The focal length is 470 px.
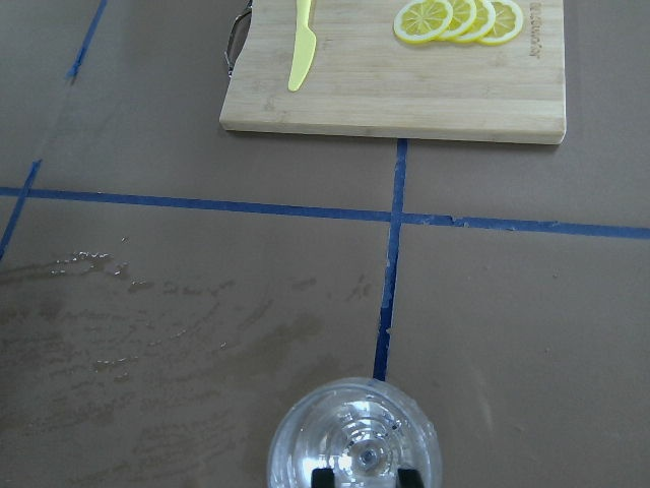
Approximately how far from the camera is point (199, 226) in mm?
456

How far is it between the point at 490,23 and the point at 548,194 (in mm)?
181

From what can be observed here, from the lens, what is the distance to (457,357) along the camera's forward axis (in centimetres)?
37.3

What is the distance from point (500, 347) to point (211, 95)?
1.271 ft

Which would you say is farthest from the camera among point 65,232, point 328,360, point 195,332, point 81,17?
point 81,17

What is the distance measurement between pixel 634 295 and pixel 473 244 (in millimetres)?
127

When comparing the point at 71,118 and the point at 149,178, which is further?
the point at 71,118

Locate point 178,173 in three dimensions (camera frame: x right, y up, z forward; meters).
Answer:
(-0.153, 0.071, 0.484)

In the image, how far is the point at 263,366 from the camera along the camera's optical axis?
39.5cm

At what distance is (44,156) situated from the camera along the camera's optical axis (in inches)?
20.60

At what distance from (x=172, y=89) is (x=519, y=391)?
0.46 metres

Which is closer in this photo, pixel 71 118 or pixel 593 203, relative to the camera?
pixel 593 203

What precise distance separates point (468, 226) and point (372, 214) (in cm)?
8.6

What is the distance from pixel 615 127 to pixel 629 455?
0.28 metres

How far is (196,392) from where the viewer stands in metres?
0.40

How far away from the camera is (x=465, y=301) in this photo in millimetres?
388

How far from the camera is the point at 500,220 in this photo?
410 millimetres

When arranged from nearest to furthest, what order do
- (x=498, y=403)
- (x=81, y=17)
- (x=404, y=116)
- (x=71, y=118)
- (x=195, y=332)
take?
(x=498, y=403), (x=195, y=332), (x=404, y=116), (x=71, y=118), (x=81, y=17)

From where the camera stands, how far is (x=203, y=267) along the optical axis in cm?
43.9

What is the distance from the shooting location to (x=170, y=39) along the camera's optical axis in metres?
0.56

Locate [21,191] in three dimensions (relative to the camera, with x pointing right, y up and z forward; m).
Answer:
(-0.331, 0.055, 0.509)

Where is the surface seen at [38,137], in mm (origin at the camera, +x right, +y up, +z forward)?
(-329, 119, 535)

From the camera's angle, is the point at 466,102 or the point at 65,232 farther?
the point at 65,232
